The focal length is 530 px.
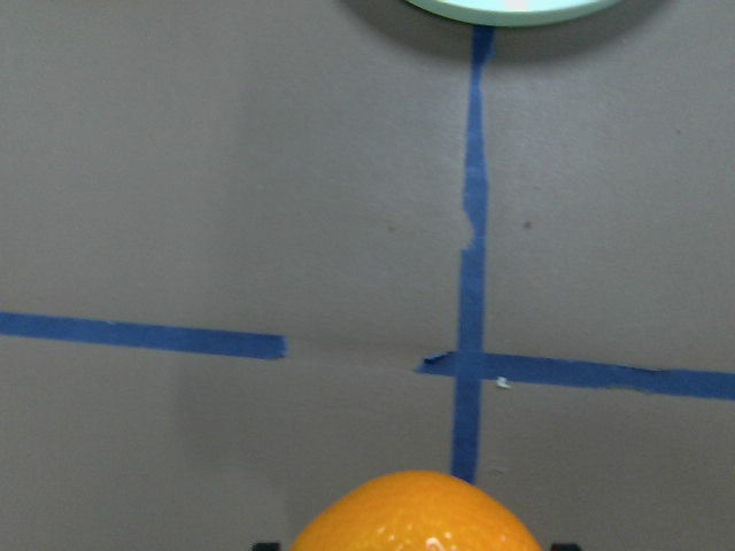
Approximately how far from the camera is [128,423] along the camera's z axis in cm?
23.1

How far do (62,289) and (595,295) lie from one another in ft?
0.767

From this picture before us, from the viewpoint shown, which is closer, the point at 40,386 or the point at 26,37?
the point at 40,386

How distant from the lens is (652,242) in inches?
8.67

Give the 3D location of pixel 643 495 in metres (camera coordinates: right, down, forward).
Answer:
(0.105, 0.084, 0.202)

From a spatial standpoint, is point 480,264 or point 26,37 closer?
point 480,264

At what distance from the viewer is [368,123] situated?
0.239m

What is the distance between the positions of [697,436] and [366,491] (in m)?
0.129

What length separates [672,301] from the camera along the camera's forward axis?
214 mm

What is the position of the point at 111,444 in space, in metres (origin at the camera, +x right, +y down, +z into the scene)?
(-0.112, 0.074, 0.231)

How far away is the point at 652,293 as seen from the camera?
8.51 inches

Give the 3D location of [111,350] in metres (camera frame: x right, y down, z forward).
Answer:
(-0.114, 0.034, 0.236)

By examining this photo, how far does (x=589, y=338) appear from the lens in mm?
216

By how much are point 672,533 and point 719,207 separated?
0.427 feet

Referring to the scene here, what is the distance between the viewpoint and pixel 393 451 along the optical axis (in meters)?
0.219

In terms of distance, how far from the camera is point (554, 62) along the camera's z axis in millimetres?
238

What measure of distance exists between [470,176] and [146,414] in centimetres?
17.5

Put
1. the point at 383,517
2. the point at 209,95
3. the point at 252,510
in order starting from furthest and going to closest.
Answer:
the point at 209,95 > the point at 252,510 > the point at 383,517

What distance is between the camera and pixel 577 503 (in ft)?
0.670

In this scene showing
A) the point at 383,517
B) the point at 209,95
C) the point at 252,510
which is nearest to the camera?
the point at 383,517

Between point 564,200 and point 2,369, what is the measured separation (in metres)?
0.262

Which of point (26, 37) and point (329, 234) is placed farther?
point (26, 37)

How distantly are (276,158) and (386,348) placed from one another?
3.87 inches
